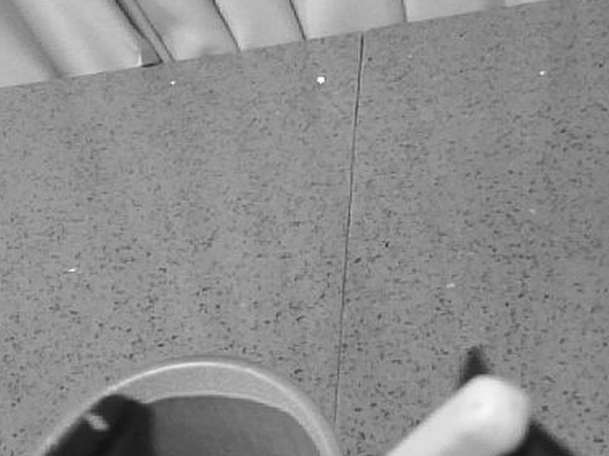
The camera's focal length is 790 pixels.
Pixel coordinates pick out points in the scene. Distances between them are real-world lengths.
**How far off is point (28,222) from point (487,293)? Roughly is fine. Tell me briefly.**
About 28 cm, straight-line.

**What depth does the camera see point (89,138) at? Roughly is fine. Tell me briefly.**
Roughly 53 cm.

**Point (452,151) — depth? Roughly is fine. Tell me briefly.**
Maybe 43 cm.

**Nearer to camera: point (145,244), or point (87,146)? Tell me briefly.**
Closer: point (145,244)

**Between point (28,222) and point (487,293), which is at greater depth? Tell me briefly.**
Point (28,222) is further.

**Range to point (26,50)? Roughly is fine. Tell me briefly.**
I'd estimate 58 cm.

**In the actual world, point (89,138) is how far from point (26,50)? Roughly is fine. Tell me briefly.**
My estimate is 11 cm.

